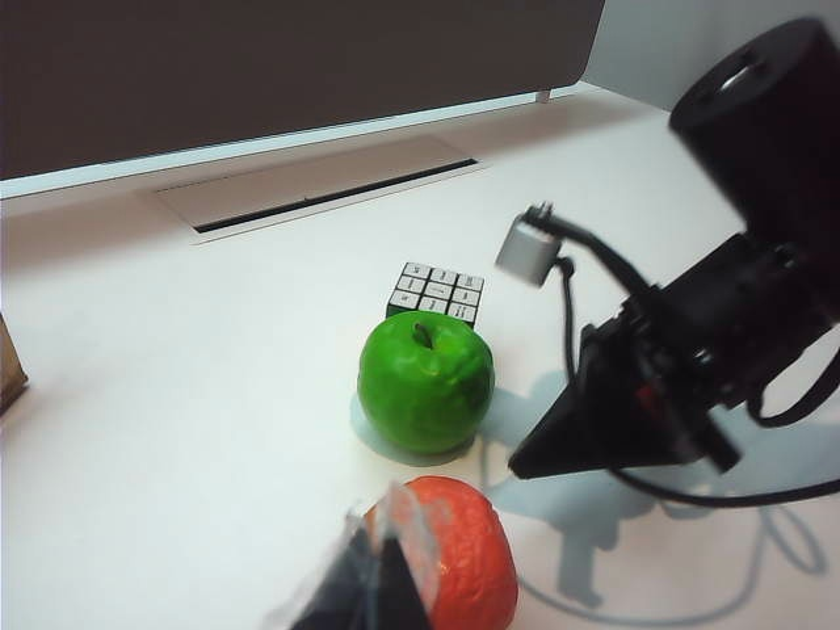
What's the along-axis gap between the gripper tips and the apple at pixel (427, 377)? A rough figure will do. Spell it out. Twenty centimetres
